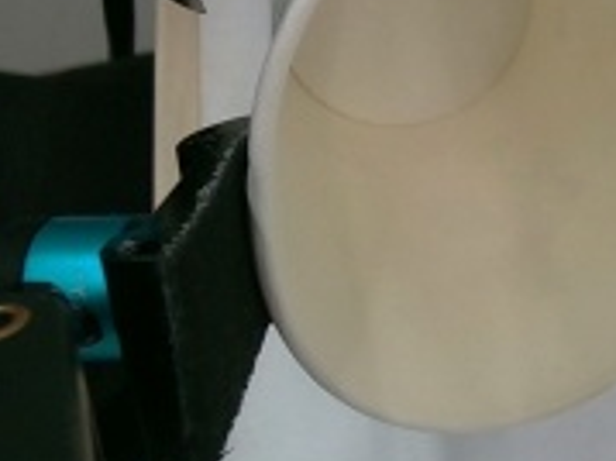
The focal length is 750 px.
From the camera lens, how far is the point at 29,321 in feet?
0.25

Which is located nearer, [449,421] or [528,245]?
[449,421]

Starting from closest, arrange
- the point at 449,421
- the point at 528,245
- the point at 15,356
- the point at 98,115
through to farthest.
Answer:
the point at 15,356
the point at 449,421
the point at 528,245
the point at 98,115

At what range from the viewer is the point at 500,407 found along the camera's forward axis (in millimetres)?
101

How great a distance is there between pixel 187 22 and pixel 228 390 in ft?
0.67

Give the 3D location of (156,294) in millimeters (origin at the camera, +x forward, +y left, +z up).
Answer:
(75, 14, -6)

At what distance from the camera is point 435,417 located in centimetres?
9.8

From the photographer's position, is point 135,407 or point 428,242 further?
point 428,242

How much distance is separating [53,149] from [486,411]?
0.31 m

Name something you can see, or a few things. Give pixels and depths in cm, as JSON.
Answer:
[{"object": "cup", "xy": [497, 190], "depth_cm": 13.3}]

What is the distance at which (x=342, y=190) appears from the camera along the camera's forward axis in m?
0.13

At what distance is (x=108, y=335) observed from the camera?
8.1 cm

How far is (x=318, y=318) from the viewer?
9.6 centimetres

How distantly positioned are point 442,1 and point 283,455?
12.3cm

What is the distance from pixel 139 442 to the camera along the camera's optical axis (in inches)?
3.20

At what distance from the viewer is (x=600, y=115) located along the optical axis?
12.0 centimetres

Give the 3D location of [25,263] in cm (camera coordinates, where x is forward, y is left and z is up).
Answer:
(8.6, 2.9, -0.3)
